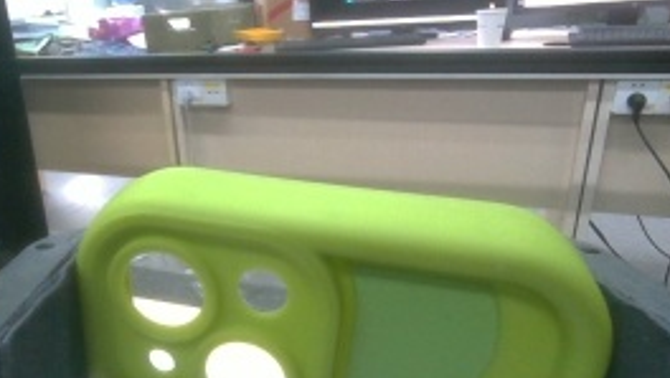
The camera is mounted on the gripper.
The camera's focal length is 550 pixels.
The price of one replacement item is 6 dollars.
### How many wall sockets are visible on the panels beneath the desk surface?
Two sockets

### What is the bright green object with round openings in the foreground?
It is a phone case with camera cutouts.

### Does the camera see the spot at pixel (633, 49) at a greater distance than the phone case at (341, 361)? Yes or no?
yes

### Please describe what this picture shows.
The picture shows a bright green phone case held upright between dark gripper fingers, with a cluttered desk and beige panels fitted with power sockets in the background.

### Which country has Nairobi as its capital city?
Kenya

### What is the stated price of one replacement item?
The stated price is 6 dollars.

